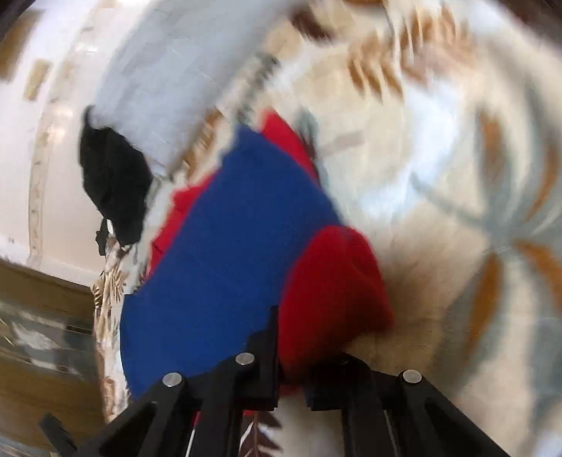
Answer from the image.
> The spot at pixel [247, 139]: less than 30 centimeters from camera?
yes
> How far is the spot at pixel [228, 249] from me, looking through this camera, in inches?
Estimated at 7.0 inches.
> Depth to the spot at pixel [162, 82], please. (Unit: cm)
It's about 34.9 centimeters away.
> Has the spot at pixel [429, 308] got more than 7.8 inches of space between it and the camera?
no
